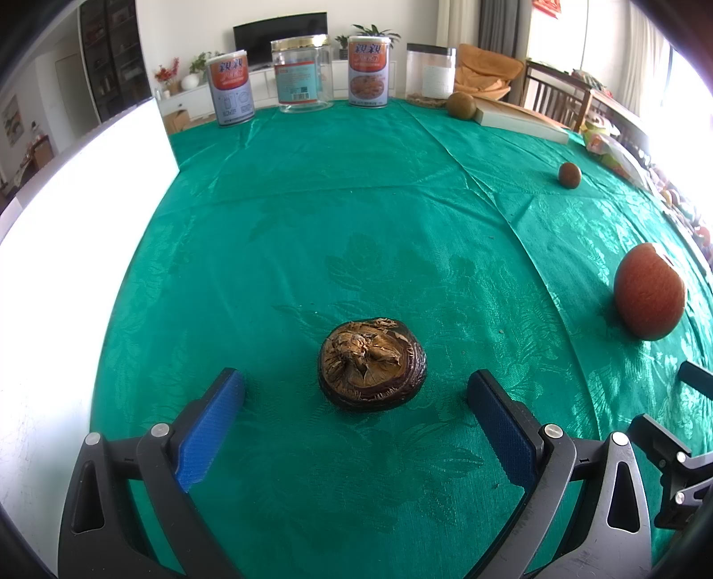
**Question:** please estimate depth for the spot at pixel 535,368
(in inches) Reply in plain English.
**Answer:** Measured from the camera, the spot at pixel 535,368 is 4.4 inches away.

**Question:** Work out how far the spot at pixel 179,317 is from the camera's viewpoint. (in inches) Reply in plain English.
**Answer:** Measured from the camera, the spot at pixel 179,317 is 5.2 inches away.

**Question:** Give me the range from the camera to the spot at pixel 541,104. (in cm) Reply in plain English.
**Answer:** In camera coordinates, the spot at pixel 541,104 has a depth of 137.3 centimetres.

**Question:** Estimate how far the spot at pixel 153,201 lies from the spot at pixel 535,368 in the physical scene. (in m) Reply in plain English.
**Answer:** The direct distance between the spot at pixel 535,368 and the spot at pixel 153,201 works out to 0.316 metres.

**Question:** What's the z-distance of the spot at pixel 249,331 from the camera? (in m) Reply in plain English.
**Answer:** Measured from the camera, the spot at pixel 249,331 is 0.128 metres away.

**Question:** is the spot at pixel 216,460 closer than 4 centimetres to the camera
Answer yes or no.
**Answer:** No

